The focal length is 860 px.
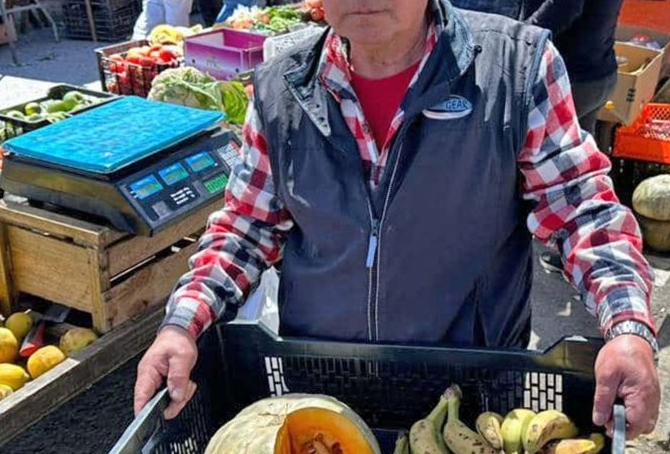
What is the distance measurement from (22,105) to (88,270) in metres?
2.37

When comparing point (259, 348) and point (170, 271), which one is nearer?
point (259, 348)

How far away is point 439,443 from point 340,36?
958 millimetres

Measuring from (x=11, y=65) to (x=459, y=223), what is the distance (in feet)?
28.6

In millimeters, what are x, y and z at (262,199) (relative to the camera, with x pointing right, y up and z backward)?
(-179, 68, -2142)

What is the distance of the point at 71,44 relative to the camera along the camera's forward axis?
1042 centimetres

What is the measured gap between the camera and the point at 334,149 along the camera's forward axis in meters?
1.99

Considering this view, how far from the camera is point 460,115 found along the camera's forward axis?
1903 mm

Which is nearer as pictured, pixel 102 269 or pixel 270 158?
pixel 270 158

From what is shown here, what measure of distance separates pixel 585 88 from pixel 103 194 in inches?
111

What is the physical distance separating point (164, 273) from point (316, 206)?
148 cm

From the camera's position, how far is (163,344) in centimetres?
179

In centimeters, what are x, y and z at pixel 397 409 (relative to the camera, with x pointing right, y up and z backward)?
(14, -40, -190)

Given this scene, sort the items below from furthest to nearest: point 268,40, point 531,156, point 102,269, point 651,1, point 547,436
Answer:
point 651,1 → point 268,40 → point 102,269 → point 531,156 → point 547,436

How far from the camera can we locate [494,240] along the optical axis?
201cm

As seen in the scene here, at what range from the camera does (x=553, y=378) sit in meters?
1.75

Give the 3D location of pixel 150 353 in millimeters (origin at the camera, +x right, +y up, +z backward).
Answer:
(-378, -260, -1781)

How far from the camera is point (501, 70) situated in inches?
75.9

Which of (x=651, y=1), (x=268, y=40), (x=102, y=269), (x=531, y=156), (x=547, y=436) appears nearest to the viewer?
(x=547, y=436)

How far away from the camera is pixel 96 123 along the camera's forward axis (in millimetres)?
3324

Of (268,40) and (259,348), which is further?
(268,40)

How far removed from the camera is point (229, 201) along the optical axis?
218 centimetres

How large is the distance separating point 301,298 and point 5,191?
5.38 feet
